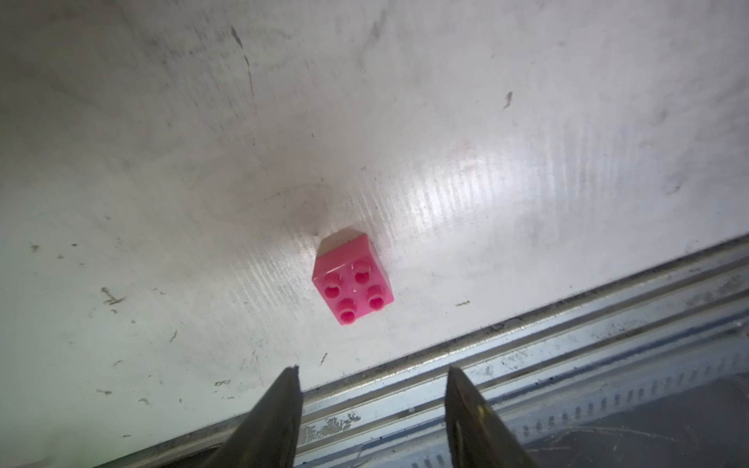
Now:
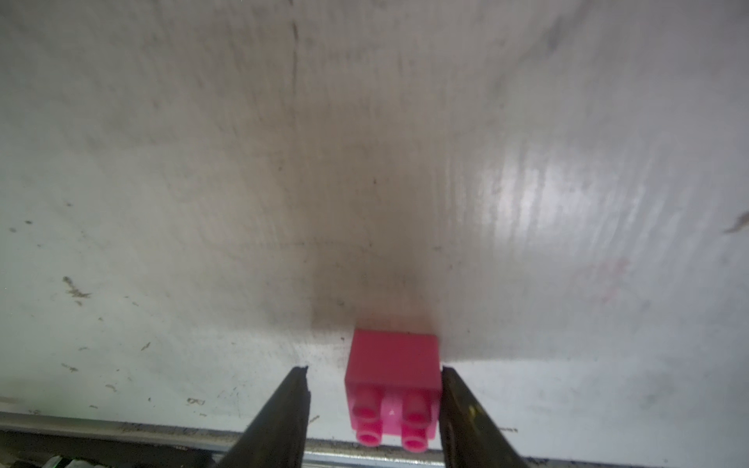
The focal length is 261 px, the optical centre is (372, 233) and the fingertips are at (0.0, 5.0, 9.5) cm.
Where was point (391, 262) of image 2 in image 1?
[339, 188]
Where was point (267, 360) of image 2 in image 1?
[274, 309]
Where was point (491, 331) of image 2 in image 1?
[417, 219]
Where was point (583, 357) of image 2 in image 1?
[479, 218]
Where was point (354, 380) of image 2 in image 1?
[321, 275]
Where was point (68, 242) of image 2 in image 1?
[106, 252]
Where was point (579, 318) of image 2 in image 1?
[463, 189]
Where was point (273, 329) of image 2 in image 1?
[273, 275]
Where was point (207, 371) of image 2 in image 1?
[228, 342]
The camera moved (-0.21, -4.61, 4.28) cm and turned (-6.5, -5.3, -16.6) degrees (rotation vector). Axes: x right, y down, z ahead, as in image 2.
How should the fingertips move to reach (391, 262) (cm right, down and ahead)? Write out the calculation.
Match in image 1: (339, 188)
Lens distortion: small
Corrected for the turn = (339, 188) rotated by (6.5, 5.3, 16.6) degrees = (381, 153)
Disparity in y = 153 - 262 = -109 px
Pixels from centre = 153 - 233 = -80 px
Depth = (focal length × move down - pixels from centre × move ahead) / disparity = (261 × (-4.61) - (-80) × 4.28) / (-109) = (-1203.21 - (-342.4)) / (-109) = -860.81 / (-109) = 7.9 cm
Right of the camera = (x - centre x) × depth / focal length = (391 - 372) × 7.9 / 261 = 0.6 cm
Down from the camera = (y - centre y) × depth / focal length = (262 - 233) × 7.9 / 261 = 0.9 cm
From the fingertips = (right, down, depth) - fingertips = (0.6, 0.9, 7.9) - (0.0, 5.0, 9.5) = (0.6, -4.1, -1.6) cm
Between the fingers? no
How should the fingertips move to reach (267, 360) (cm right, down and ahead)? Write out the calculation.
Match in image 1: (274, 309)
Lens distortion: small
Corrected for the turn = (274, 309) rotated by (6.5, 5.3, 16.6) degrees = (290, 250)
Disparity in y = 250 - 360 = -110 px
Pixels from centre = 250 - 233 = 17 px
Depth = (focal length × move down - pixels from centre × move ahead) / disparity = (261 × (-4.61) - 17 × 4.28) / (-110) = (-1203.21 - 72.76) / (-110) = -1275.97 / (-110) = 11.6 cm
Right of the camera ≈ -4.7 cm
Down from the camera ≈ 5.2 cm
From the fingertips = (right, down, depth) - fingertips = (-4.7, 5.2, 11.6) - (0.0, 5.0, 9.5) = (-4.7, 0.2, 2.1) cm
Between the fingers? no
